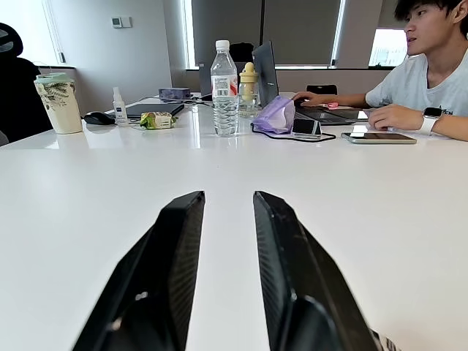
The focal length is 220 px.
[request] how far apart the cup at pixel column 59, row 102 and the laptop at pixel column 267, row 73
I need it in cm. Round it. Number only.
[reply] 62
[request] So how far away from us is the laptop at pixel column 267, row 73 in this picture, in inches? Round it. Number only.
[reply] 30
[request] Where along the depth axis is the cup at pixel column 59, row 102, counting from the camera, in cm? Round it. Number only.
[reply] 57
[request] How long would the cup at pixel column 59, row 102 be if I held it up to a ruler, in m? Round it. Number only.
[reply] 0.16
